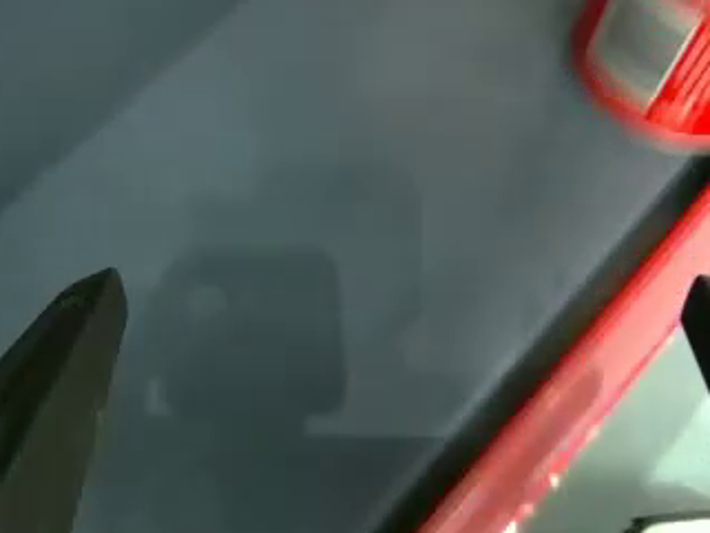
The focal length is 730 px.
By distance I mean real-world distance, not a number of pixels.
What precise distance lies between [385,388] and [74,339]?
98 mm

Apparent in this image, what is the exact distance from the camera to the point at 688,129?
8.07 inches

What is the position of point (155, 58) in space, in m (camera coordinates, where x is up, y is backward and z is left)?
(0.064, -0.231, 0.062)

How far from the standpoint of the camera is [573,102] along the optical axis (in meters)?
0.217

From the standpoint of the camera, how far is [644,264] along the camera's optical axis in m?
0.199

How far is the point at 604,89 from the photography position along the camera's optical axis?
0.696 ft

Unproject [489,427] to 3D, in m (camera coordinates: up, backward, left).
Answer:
(-0.041, -0.182, -0.034)

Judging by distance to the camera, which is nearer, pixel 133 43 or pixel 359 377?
pixel 359 377

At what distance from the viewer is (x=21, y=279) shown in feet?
0.663

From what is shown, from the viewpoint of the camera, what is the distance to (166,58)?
0.756ft

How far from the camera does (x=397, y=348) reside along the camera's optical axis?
0.189 metres

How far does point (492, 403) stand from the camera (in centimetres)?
18.3

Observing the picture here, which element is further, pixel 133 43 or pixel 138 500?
pixel 133 43

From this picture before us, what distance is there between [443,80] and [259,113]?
0.184 ft

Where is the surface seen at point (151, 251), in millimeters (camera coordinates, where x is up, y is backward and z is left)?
(4, -204, 58)

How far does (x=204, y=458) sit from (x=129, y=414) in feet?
0.078

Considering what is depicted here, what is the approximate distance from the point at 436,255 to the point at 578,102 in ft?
0.214

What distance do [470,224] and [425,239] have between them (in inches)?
0.52

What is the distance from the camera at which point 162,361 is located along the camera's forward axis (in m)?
0.191

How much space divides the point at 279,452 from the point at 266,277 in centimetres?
4.8
